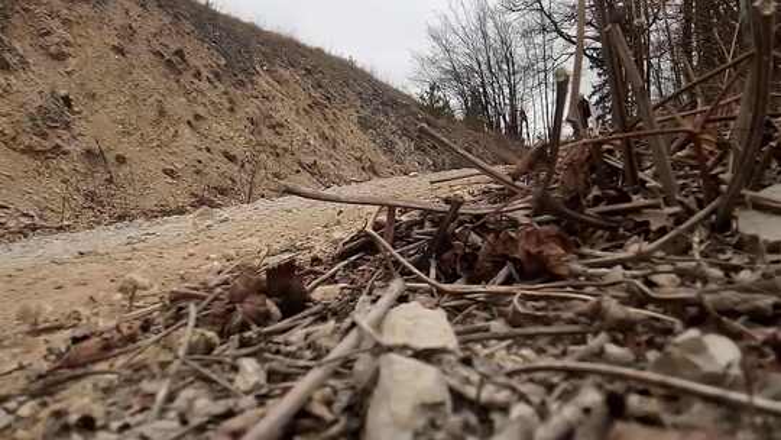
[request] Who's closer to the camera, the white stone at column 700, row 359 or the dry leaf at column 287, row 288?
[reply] The white stone.
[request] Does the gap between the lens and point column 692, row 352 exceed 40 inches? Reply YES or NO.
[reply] NO.
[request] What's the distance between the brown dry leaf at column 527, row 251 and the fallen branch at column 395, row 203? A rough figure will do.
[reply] 5 inches.
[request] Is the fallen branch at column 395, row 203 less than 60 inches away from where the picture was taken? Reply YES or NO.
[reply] YES.
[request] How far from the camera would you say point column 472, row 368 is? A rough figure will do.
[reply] 21 inches.
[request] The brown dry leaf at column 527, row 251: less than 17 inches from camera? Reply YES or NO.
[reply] NO.
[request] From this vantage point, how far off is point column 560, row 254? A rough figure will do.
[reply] 26 inches.
